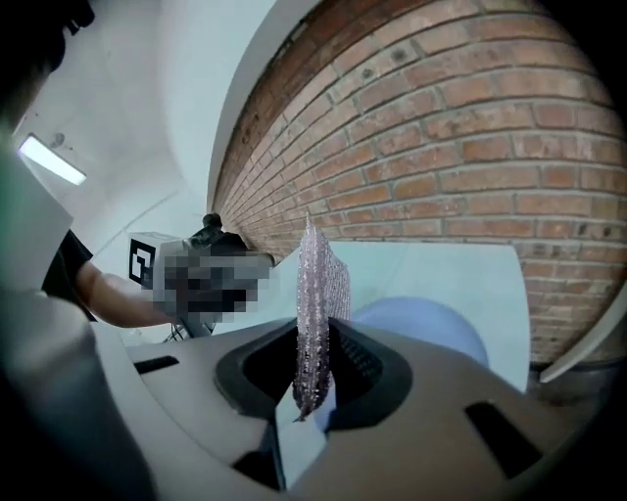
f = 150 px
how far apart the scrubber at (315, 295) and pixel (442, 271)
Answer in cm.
The vector from the scrubber at (315, 295) to pixel (442, 271) has a length of 31.7 cm.
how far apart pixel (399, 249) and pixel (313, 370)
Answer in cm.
The vector from pixel (399, 249) to pixel (313, 370) has a length of 40.6 cm.
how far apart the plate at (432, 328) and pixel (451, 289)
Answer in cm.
The vector from the plate at (432, 328) to pixel (451, 289) has a length of 9.8 cm.
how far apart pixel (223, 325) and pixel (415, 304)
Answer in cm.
The vector from pixel (223, 325) to pixel (415, 304) has a length of 57.0 cm.
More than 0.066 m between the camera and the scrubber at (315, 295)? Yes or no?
yes
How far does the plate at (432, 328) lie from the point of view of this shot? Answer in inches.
Along the camera's viewing axis, the plate at (432, 328) is 7.0 in out.
